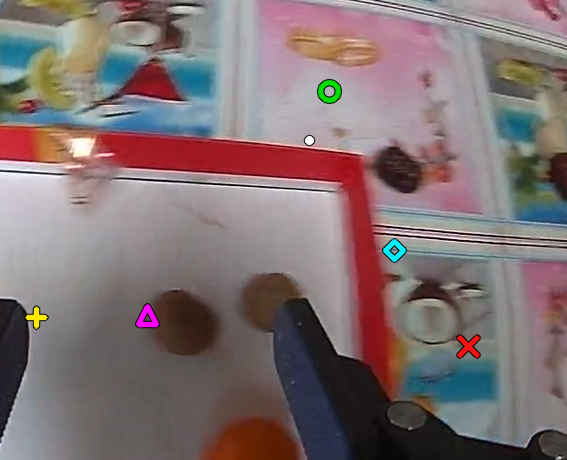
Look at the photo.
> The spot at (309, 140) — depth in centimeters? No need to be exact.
27 centimeters
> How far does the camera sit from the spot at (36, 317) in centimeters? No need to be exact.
19 centimeters
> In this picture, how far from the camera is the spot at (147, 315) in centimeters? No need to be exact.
20 centimeters
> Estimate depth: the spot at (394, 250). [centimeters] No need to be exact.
25 centimeters
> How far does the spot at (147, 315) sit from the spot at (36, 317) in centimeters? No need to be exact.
4 centimeters
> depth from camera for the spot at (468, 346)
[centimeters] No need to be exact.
25 centimeters
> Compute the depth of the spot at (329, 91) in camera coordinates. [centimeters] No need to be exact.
28 centimeters
